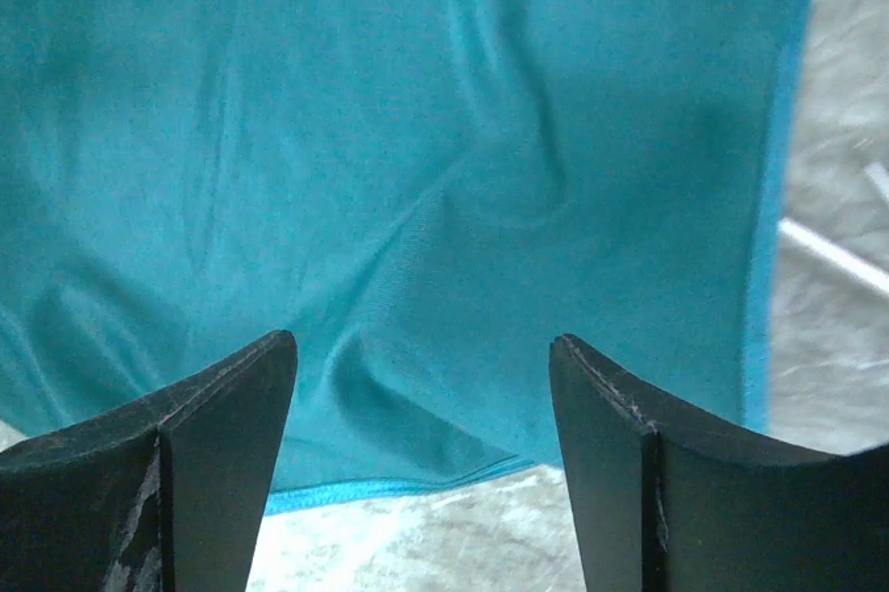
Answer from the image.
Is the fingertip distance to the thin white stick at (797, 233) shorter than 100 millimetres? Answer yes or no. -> No
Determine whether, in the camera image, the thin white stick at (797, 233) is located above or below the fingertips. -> Above
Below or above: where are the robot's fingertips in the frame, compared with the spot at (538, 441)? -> Above
